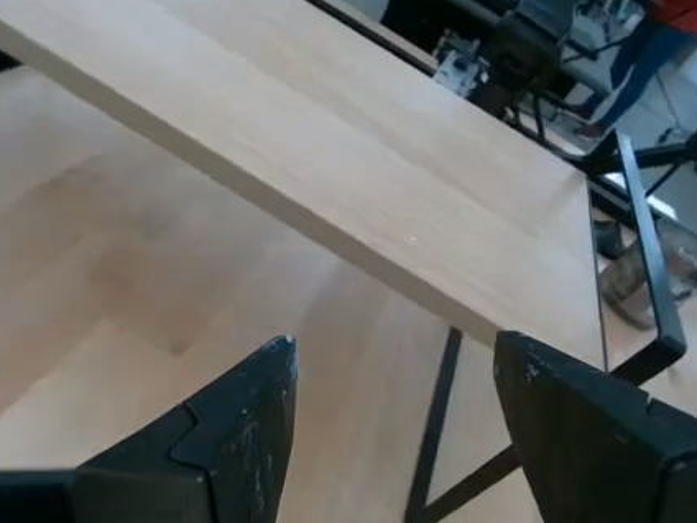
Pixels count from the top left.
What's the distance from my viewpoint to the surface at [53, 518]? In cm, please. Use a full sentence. The camera is separated from the surface at [53, 518] by 3.6 cm.
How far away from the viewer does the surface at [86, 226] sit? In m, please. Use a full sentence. Along the camera's viewing axis, the surface at [86, 226] is 0.328 m out.
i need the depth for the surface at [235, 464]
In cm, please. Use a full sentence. Relative to the camera, the surface at [235, 464] sits at a depth of 6.7 cm.
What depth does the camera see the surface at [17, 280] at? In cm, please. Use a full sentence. The surface at [17, 280] sits 28.4 cm from the camera.
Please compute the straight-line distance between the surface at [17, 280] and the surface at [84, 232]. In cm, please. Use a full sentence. A string stretched from the surface at [17, 280] to the surface at [84, 232] would measure 5.2 cm.
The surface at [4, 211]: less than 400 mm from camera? Yes
